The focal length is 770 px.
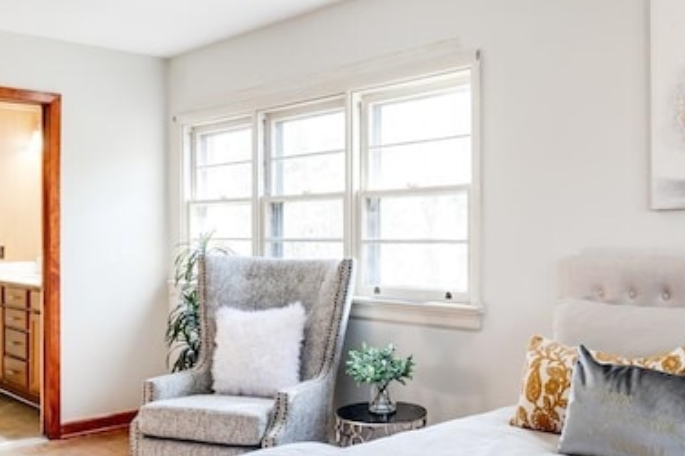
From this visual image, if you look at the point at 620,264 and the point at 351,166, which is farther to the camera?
the point at 351,166

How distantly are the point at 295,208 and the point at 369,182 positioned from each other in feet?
2.31

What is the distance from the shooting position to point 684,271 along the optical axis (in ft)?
8.33

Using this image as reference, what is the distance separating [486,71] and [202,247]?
2.40m

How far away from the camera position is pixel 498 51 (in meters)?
3.26

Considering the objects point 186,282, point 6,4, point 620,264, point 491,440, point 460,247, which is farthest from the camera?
point 186,282

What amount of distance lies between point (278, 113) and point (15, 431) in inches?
106

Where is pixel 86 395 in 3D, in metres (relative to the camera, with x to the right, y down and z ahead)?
(-1.63, 1.07, 5.05)

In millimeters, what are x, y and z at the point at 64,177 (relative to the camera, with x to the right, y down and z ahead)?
(-1728, -317, 4984)

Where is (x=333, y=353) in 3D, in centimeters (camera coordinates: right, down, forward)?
(-4, 61, 373)

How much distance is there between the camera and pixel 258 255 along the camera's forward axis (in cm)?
472

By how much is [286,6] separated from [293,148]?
82 cm

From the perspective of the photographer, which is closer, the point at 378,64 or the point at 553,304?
the point at 553,304

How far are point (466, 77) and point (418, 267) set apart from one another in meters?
0.95

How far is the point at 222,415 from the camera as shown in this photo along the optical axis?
3.43 m

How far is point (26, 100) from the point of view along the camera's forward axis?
16.0ft

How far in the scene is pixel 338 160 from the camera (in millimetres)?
4211

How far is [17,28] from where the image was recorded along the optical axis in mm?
4718

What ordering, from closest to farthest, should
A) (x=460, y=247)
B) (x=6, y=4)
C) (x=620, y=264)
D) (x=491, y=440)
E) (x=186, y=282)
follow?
(x=491, y=440)
(x=620, y=264)
(x=460, y=247)
(x=6, y=4)
(x=186, y=282)

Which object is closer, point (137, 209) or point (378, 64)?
point (378, 64)

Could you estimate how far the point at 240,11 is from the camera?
430cm

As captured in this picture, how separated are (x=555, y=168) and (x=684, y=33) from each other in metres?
0.70

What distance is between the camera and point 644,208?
2739 mm
